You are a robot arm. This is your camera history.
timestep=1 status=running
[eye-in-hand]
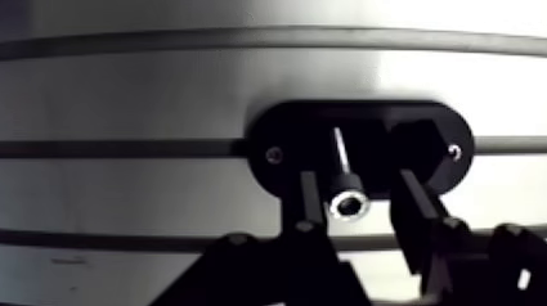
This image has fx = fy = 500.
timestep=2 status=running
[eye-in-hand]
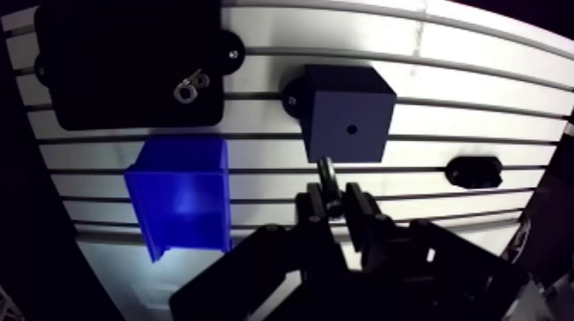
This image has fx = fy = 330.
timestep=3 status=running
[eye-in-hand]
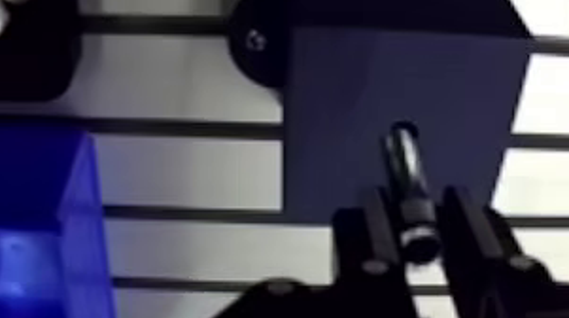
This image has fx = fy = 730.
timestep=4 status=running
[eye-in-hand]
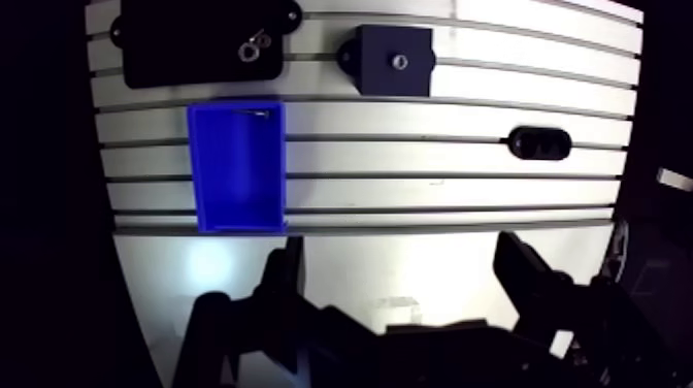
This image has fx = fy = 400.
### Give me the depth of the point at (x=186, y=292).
~55.6 centimeters.

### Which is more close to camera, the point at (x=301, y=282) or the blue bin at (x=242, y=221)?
The point at (x=301, y=282).

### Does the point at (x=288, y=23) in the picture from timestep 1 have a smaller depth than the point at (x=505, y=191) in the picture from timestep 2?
Yes.

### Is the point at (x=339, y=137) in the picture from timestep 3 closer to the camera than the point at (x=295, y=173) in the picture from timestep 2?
Yes.

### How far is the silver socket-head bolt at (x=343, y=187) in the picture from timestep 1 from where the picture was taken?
~17.6 centimeters.

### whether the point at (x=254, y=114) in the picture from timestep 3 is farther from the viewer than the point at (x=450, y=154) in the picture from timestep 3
Yes.

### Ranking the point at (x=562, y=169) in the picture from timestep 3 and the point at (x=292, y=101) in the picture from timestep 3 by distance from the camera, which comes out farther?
The point at (x=562, y=169) in the picture from timestep 3.

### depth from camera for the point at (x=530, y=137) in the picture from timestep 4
~47.5 centimeters.

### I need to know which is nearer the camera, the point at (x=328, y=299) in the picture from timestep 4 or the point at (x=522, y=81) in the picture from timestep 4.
The point at (x=522, y=81) in the picture from timestep 4.

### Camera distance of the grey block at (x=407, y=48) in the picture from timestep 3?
~21.3 centimeters.

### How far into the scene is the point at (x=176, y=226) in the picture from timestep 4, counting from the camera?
~52.5 centimeters.

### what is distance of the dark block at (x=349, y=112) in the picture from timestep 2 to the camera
~27.9 centimeters.

